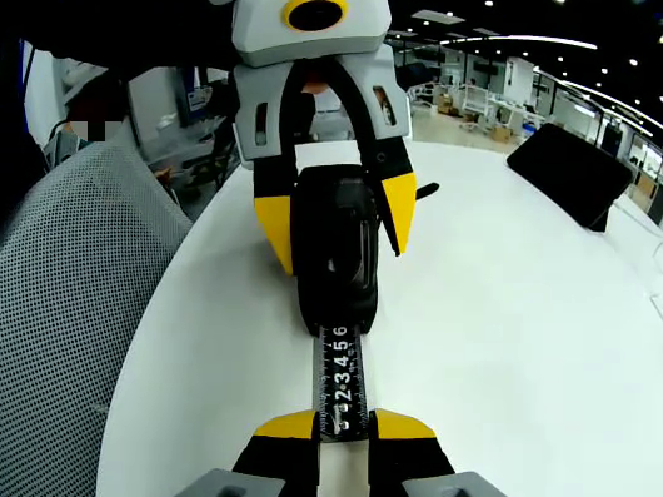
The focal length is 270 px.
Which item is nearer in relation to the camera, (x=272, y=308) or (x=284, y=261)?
(x=284, y=261)

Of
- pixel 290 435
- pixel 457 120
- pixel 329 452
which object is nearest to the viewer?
pixel 290 435

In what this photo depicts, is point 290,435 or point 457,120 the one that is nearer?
point 290,435

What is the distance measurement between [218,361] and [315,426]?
3.60 inches

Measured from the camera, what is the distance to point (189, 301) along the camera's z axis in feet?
0.627

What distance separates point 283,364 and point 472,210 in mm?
253

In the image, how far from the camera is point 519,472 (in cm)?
7.5

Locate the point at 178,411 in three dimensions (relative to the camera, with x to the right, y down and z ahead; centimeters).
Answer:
(-9.5, 9.4, 11.9)

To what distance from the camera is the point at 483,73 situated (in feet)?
12.476

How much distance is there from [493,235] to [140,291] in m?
0.361

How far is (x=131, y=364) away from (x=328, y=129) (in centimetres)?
102.0

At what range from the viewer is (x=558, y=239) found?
22.9cm

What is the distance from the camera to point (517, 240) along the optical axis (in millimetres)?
227

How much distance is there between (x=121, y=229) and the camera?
0.696ft

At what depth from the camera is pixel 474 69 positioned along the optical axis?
3815 mm

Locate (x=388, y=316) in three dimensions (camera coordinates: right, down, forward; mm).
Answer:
(38, 44, 168)

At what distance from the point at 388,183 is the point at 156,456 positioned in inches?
8.30

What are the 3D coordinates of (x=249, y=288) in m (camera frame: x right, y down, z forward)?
(-0.064, 0.030, 0.198)

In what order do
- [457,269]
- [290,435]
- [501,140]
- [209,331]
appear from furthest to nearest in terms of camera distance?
[501,140], [457,269], [209,331], [290,435]

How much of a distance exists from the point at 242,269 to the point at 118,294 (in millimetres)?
132

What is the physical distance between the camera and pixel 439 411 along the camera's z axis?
0.114 m

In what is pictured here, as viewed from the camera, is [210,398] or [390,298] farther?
[390,298]

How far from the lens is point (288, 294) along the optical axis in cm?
19.0
